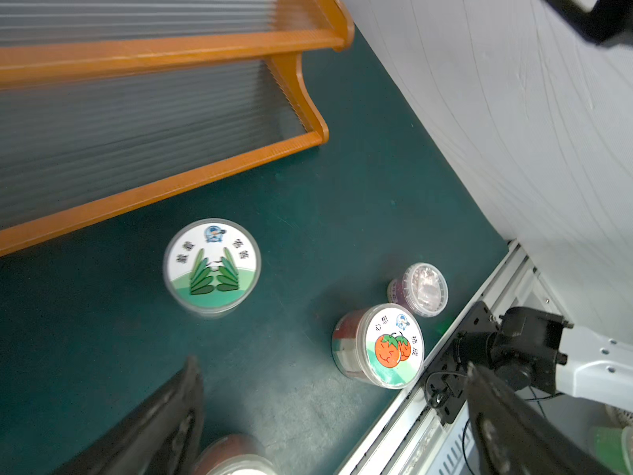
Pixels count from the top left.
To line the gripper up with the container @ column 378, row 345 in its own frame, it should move 4.6cm right and 14.9cm down.
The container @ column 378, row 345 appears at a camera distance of 29.1cm.
